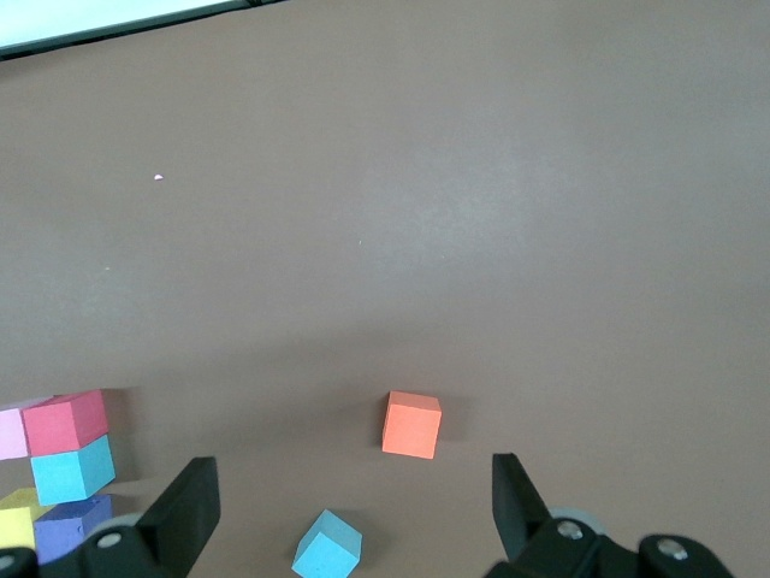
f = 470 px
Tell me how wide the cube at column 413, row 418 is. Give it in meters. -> 0.064 meters
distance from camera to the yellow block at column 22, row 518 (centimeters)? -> 56.7 centimeters
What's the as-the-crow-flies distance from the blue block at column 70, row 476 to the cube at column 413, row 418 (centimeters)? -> 41.8 centimeters
